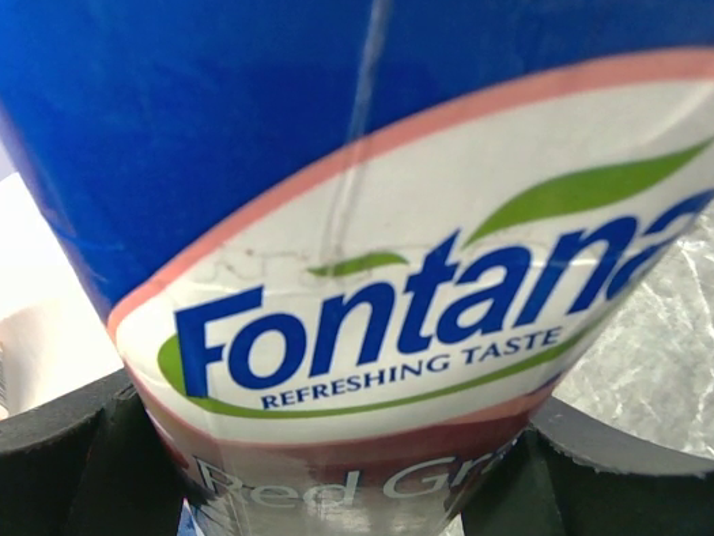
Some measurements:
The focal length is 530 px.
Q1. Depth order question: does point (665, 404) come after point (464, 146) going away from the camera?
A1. Yes.

